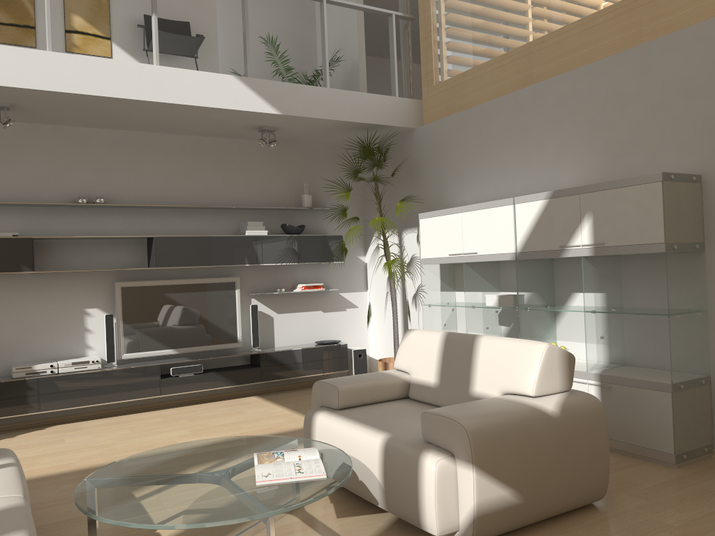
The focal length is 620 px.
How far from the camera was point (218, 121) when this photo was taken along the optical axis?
5.77 metres

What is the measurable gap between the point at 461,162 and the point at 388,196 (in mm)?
1258

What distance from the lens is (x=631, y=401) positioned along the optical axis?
3.89 metres

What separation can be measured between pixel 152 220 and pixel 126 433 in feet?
6.86

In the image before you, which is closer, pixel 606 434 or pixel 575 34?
pixel 606 434

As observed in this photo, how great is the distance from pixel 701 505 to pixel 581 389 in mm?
1197

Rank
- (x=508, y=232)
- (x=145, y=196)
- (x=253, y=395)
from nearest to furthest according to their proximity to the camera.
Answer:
(x=508, y=232)
(x=145, y=196)
(x=253, y=395)

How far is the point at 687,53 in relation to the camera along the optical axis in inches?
154

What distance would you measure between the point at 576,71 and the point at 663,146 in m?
0.96

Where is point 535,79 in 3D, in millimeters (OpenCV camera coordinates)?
(1473, -1560, 5132)

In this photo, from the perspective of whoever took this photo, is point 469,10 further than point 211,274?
No

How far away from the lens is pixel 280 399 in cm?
618

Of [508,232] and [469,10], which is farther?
[469,10]

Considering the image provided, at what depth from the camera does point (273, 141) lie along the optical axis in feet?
20.1

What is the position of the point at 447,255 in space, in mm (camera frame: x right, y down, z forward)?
(788, -113, 5399)

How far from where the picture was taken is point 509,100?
5255 mm

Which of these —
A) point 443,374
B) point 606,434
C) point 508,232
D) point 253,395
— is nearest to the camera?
point 606,434

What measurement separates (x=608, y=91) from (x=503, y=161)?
3.67 ft

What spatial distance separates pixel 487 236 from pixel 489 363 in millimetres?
1813

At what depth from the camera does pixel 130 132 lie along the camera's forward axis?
601cm

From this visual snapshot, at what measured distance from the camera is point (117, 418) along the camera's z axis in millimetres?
5634

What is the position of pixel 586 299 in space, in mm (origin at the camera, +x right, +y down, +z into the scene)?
(1545, 210, 4184)

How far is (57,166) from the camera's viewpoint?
5.67 meters
